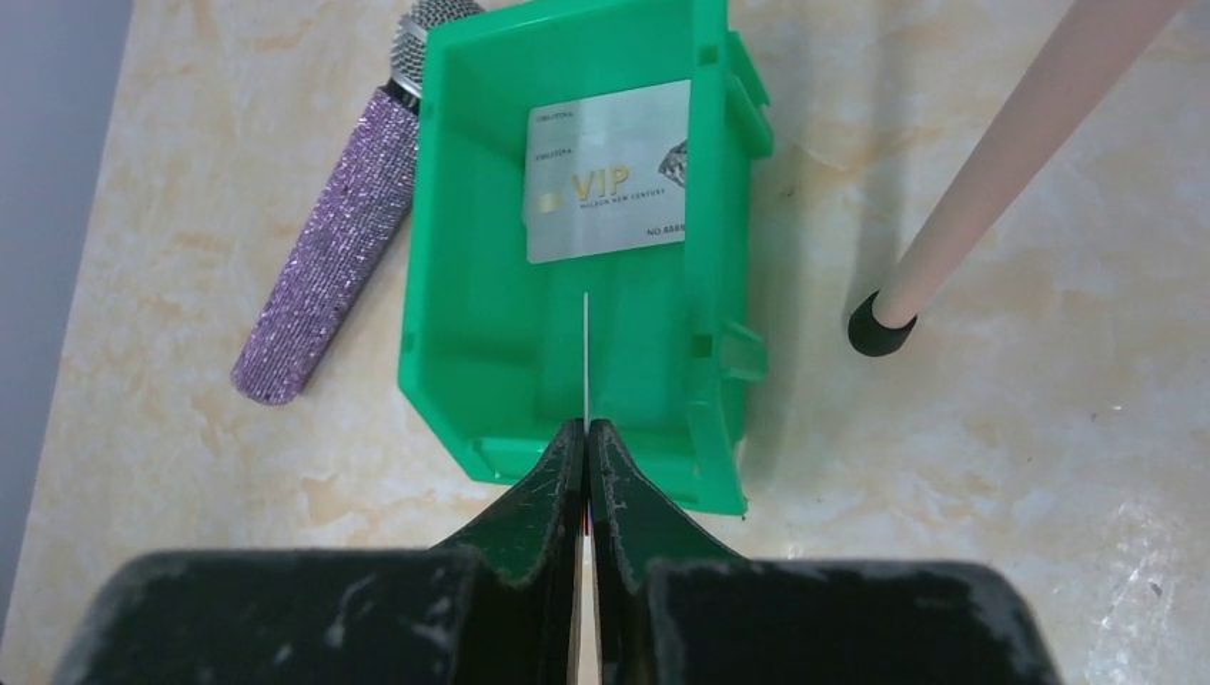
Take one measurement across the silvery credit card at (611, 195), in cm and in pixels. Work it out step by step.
True span ≈ 6.8 cm
Endpoints: (597, 97), (620, 249)
Span in pixels = √((620 - 597)² + (249 - 97)²) = 154 px
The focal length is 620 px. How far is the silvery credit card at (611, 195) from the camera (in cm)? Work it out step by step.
Distance from the camera = focal length × true span / span in pixels = 620 × 6.8 / 154 = 27.4 cm
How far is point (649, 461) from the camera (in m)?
0.221
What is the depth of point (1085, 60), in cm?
10.1
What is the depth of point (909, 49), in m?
0.236
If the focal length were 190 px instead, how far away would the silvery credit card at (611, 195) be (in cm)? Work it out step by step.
Distance from the camera = focal length × true span / span in pixels = 190 × 6.8 / 154 = 8.4 cm
